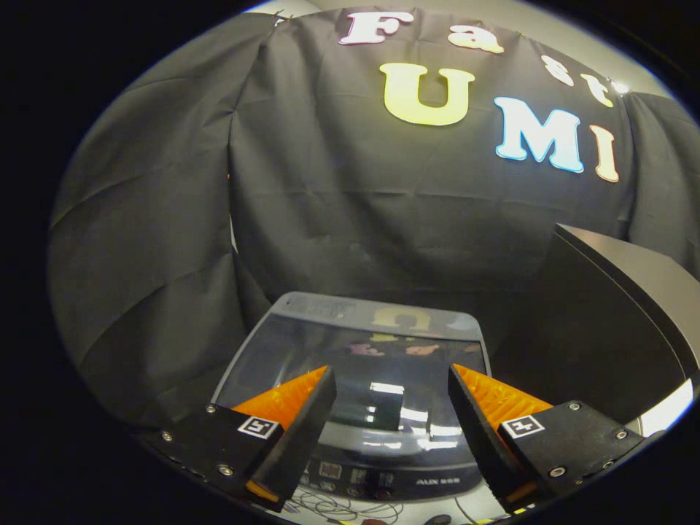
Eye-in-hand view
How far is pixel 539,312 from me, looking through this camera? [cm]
27.5 cm
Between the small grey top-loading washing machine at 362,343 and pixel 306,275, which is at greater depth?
pixel 306,275
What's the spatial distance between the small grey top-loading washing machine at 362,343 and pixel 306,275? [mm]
513 mm
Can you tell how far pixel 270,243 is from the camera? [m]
0.767 m
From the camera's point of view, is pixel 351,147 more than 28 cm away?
yes
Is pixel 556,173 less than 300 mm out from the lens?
no
